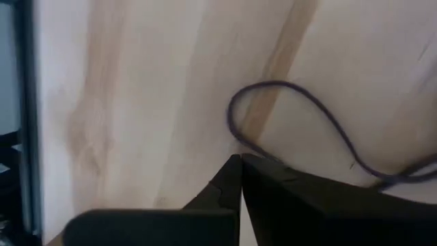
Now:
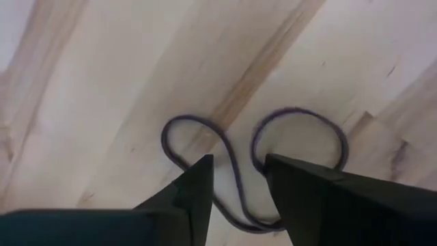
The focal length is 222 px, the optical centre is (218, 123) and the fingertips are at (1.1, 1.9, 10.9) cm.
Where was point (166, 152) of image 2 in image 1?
[232, 131]
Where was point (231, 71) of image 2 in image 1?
[265, 39]
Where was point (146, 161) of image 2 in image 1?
[209, 147]
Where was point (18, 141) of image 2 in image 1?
[101, 158]
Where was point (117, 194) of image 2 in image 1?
[185, 189]
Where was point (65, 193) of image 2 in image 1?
[143, 195]
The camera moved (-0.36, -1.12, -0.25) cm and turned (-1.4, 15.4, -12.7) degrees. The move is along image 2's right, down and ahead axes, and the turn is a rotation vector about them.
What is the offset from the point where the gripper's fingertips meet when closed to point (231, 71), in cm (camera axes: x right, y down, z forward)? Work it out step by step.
In image 1: (265, 39)
Lens distortion: small
With the camera's turn undone = (265, 39) rotated by (1.4, -15.4, 12.7) degrees = (223, 41)
Disparity in y = 41 - 71 = -30 px
Pixels from centre = 41 - 123 = -82 px
Depth = (focal length * move down - pixels from centre * move ahead) / disparity = (222 * (-1.12) - (-82) * (-0.25)) / (-30) = (-248.64 - 20.5) / (-30) = -269.14 / (-30) = 9.0 cm
Right of the camera = (x - centre x) * depth / focal length = (231 - 218) * 9.0 / 222 = 0.5 cm
Down from the camera = (y - centre y) * depth / focal length = (71 - 123) * 9.0 / 222 = -2.1 cm
From the fingertips = (right, down, depth) - fingertips = (0.5, -2.1, 9.0) - (1.1, 1.9, 10.9) = (-0.6, -4.0, -1.9) cm
Would closing now pinch that exact spot? no
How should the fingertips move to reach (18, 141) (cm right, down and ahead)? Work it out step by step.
In image 1: (101, 158)
Lens distortion: small
With the camera's turn undone = (101, 158) rotated by (1.4, -15.4, 12.7) degrees = (5, 120)
Disparity in y = 120 - 141 = -21 px
Pixels from centre = 120 - 123 = -3 px
Depth = (focal length * move down - pixels from centre * move ahead) / disparity = (222 * (-1.12) - (-3) * (-0.25)) / (-21) = (-248.64 - 0.75) / (-21) = -249.39 / (-21) = 11.9 cm
Right of the camera ≈ -10.9 cm
Down from the camera ≈ 1.0 cm
From the fingertips = (right, down, depth) - fingertips = (-10.9, 1.0, 11.9) - (1.1, 1.9, 10.9) = (-12.0, -0.9, 1.0) cm
Would closing now pinch that exact spot? no
